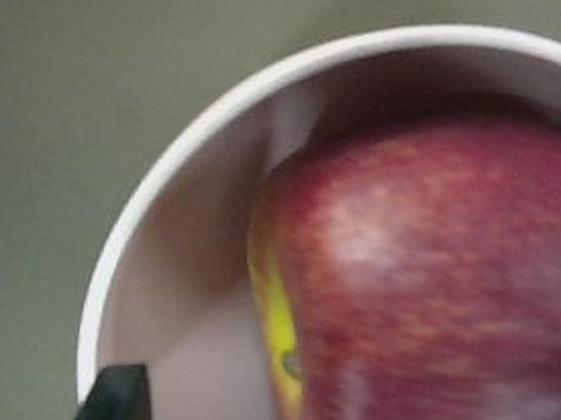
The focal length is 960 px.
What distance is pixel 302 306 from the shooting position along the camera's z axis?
0.498ft

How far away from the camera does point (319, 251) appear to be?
0.15 m

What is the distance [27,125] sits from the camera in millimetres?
204

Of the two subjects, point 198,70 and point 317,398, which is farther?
point 198,70

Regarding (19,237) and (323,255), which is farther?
(19,237)

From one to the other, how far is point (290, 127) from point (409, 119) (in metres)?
0.03

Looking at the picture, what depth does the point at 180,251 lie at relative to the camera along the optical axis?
191mm

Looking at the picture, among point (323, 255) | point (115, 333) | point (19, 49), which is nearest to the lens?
point (323, 255)

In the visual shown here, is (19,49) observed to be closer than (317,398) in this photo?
No

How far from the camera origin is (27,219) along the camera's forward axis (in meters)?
0.21

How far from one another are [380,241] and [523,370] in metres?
0.03

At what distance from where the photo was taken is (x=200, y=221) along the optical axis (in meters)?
0.19

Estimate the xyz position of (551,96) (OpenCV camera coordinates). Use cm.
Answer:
(5.3, -2.2, 18.4)

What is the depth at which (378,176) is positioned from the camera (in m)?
0.15

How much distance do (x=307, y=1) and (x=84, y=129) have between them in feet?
0.18

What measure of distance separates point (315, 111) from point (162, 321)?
5.3cm

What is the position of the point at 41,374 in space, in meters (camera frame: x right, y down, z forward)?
(-0.055, 0.038, 0.227)

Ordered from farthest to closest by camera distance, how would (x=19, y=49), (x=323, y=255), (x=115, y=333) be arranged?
(x=19, y=49) → (x=115, y=333) → (x=323, y=255)

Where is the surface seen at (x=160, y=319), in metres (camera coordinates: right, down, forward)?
(-0.024, 0.022, 0.193)

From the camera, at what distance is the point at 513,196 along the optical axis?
15.0cm

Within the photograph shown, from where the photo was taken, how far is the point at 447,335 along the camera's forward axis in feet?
0.48

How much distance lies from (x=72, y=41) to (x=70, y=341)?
2.77 inches
